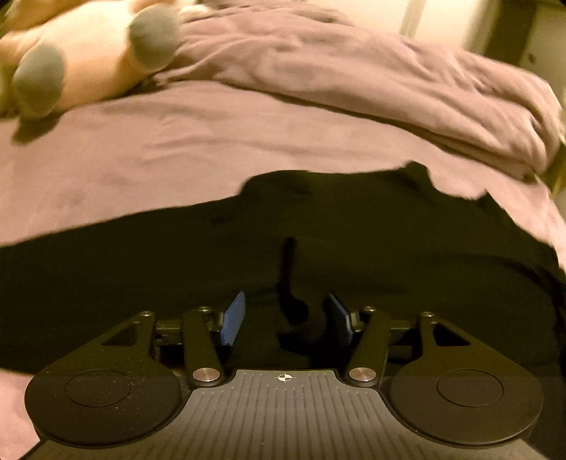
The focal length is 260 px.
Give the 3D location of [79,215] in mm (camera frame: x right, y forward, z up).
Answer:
(-169, 171, 15)

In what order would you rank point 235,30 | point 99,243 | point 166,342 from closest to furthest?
point 166,342 < point 99,243 < point 235,30

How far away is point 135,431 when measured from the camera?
37mm

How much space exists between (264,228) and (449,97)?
1.539 feet

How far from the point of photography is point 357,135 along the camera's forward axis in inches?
13.36

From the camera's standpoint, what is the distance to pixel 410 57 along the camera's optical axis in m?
0.43

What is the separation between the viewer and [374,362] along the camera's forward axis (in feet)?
0.21

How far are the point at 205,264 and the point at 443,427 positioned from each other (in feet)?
0.49

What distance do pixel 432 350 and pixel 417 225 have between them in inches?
6.73

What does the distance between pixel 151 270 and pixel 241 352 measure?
0.255 feet

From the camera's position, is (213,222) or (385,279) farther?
(213,222)

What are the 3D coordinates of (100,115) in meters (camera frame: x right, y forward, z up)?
(-0.260, 0.282, 0.169)

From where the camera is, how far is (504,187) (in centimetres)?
36.6

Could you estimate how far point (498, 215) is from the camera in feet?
0.84

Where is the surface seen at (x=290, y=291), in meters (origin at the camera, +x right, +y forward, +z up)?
(0.005, 0.152, -0.034)

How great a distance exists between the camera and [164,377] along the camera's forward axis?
0.06m

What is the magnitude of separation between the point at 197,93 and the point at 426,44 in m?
0.54

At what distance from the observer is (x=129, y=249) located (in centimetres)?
15.9

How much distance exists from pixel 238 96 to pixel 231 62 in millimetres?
80

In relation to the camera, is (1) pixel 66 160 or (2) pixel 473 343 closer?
(2) pixel 473 343

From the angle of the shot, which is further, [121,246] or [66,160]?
[66,160]

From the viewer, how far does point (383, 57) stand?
0.42 metres

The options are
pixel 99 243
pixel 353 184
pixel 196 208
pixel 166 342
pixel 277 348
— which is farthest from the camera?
pixel 353 184
